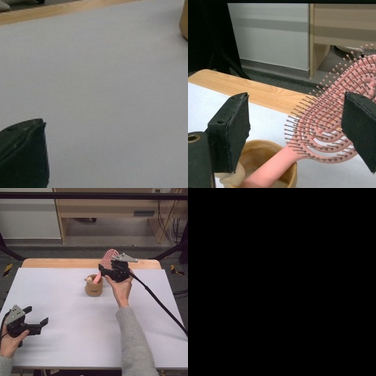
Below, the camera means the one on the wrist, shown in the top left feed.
Operator: Find the depth of the spot at pixel column 94, row 135. Give it in cm. Roughly is fine. Tell me briefly.
Robot: 21 cm or so.
Operator: How far back from the lens is the spot at pixel column 82, row 145? Give it in cm. Roughly is fine. Tell me briefly.
Robot: Maybe 21 cm.
Operator: what is distance between the spot at pixel column 115, row 26 and the spot at pixel column 82, row 145
Give it in cm. Roughly is fine. Tell me briefly.
Robot: Somewhere around 21 cm.
Operator: In this photo, does the spot at pixel column 83, row 4 lie less than 90 cm from the point the shot was taken from? Write 1 for yes and 0 for no.
Robot: 1
Operator: What's the length of the vector from the spot at pixel column 161, row 170 to the spot at pixel column 62, row 25? Give it in cm. Roughly is fine. Tell me briefly.
Robot: Estimated: 26 cm.
Operator: Kindly provide the distance between the spot at pixel column 171, row 32 and the spot at pixel column 94, row 135. Give it in cm. Roughly is fine. Answer in a sentence.
Robot: My estimate is 20 cm.
Operator: Tell me the distance from the viewpoint to the spot at pixel column 161, row 170. Give it in cm. Roughly is fine. Tell me briefly.
Robot: 18 cm from the camera.
